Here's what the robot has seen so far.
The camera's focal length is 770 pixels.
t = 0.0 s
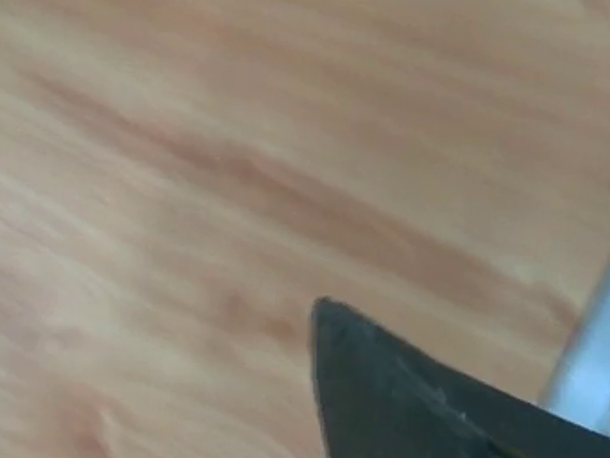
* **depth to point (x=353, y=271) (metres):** 0.33
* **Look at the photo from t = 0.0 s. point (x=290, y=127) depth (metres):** 0.34
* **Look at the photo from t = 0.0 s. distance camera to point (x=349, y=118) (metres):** 0.33
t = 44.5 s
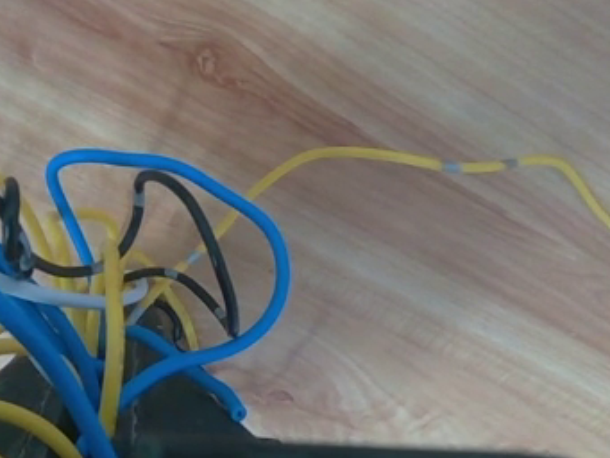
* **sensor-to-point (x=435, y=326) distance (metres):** 0.15
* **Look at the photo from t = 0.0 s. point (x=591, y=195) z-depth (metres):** 0.33
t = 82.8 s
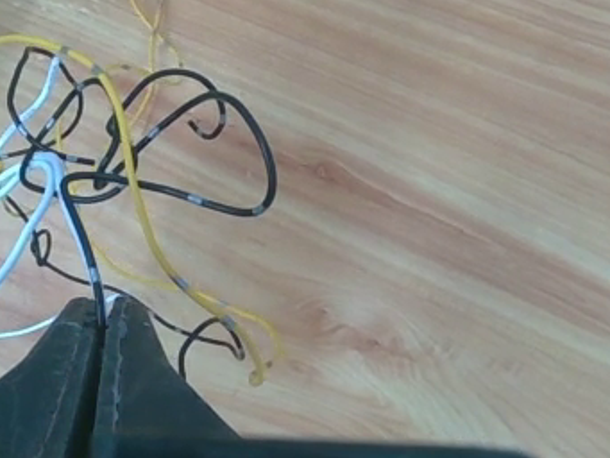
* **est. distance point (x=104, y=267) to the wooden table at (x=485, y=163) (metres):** 0.16
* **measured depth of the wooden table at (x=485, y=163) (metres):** 0.32
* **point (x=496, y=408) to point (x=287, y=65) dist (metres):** 0.16
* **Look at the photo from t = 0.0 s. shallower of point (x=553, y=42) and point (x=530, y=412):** point (x=530, y=412)
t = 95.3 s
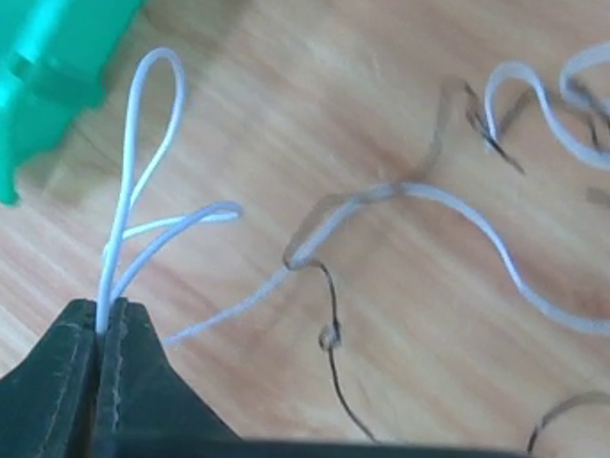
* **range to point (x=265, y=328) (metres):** 0.32
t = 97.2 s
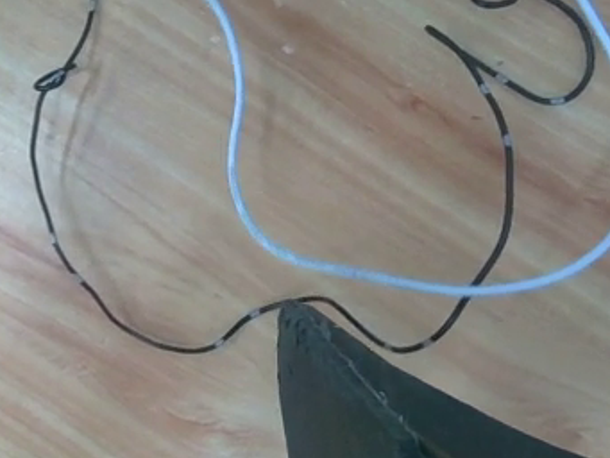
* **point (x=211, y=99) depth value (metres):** 0.20
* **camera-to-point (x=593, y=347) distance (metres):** 0.21
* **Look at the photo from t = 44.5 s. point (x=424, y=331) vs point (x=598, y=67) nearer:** point (x=598, y=67)
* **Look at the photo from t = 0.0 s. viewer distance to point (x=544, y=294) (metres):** 0.33
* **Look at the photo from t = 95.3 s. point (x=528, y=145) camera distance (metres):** 0.31
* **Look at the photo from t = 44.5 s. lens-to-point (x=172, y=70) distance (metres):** 0.13
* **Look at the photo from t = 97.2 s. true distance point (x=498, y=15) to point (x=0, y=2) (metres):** 0.13
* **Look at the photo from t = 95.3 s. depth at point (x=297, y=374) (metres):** 0.32
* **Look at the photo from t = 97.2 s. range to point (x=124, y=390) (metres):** 0.22
